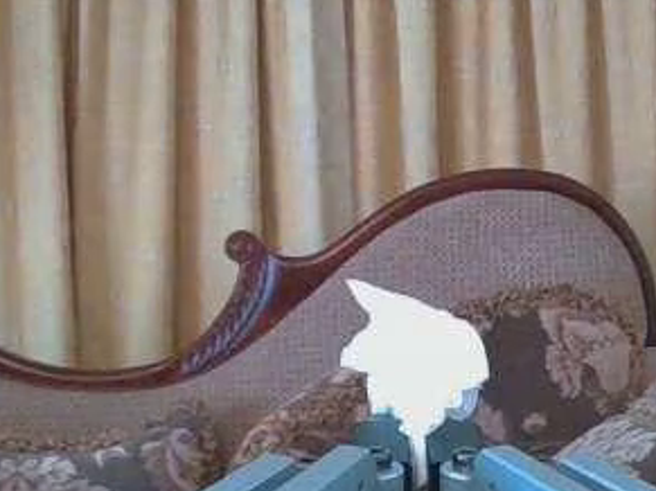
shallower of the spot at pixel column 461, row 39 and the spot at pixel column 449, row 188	spot at pixel column 449, row 188
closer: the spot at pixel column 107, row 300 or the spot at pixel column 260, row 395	spot at pixel column 260, row 395
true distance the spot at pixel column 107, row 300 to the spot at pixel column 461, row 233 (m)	1.02
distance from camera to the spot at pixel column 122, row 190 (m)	2.26
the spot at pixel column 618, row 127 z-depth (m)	2.25
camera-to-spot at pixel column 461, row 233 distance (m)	1.68
